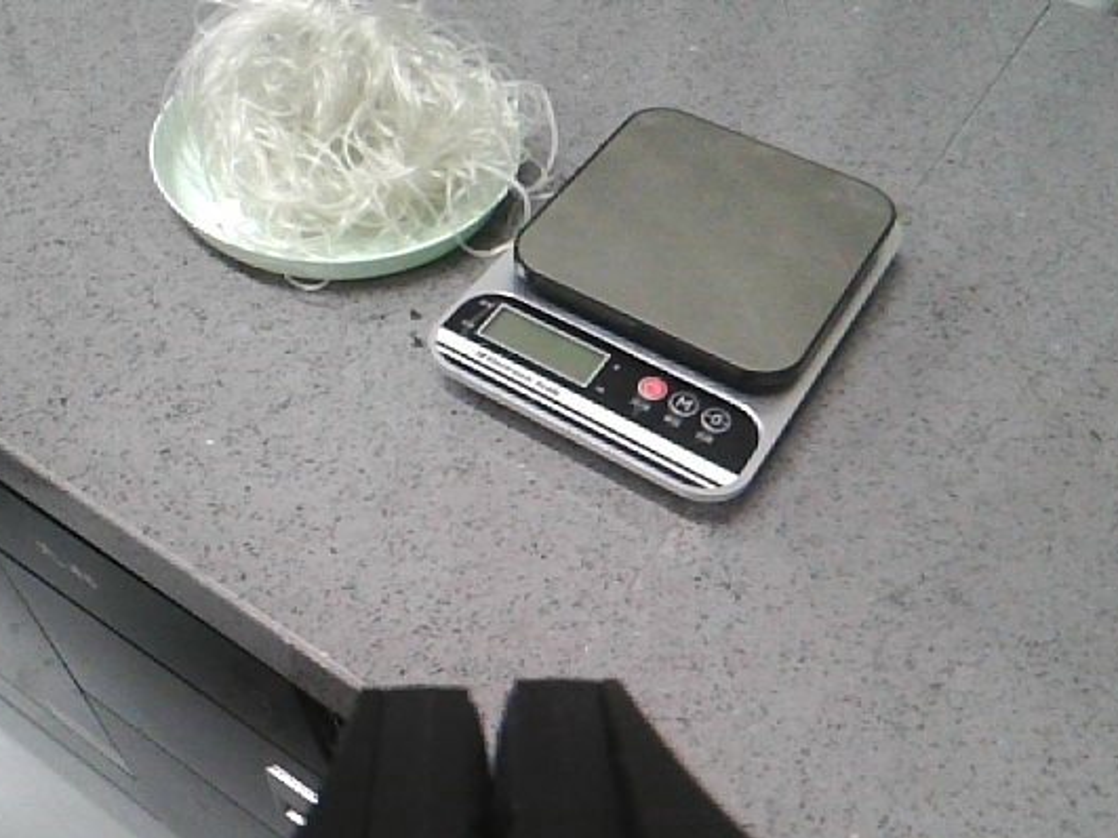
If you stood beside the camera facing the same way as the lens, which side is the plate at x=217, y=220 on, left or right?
Left
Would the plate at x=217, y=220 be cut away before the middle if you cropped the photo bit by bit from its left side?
Yes
